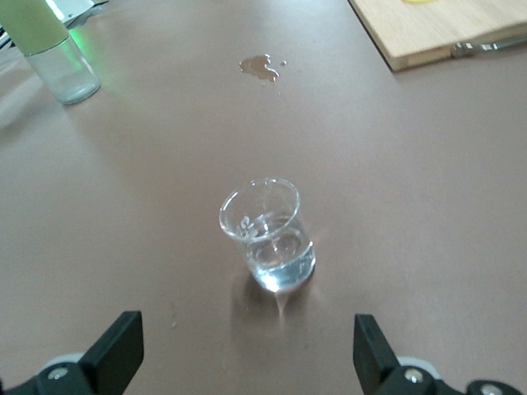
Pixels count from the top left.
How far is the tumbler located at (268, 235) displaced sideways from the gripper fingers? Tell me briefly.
0.7 centimetres to the right.
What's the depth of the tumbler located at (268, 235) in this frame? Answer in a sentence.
Its depth is about 23.4 centimetres.
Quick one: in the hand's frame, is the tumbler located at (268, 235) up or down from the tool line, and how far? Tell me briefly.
Target offset 2.2 centimetres up.
